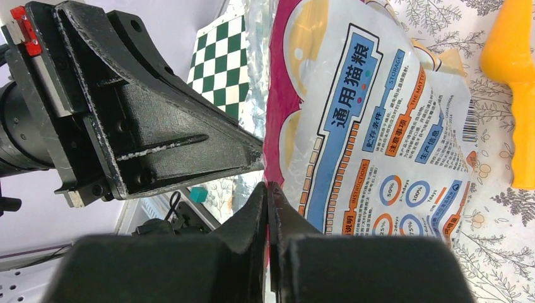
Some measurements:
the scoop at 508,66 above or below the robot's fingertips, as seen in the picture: above
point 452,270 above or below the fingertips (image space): below
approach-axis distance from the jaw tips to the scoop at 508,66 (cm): 17.3
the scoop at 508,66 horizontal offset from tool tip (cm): right by 25.2
